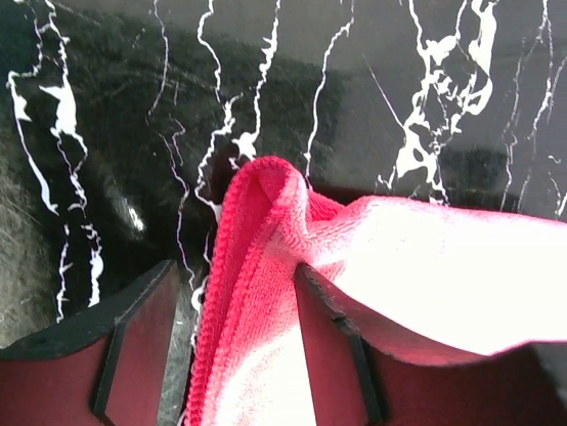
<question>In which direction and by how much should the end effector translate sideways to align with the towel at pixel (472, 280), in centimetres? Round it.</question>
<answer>13 centimeters to the right</answer>
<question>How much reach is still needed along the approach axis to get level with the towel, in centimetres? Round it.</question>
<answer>4 centimeters</answer>
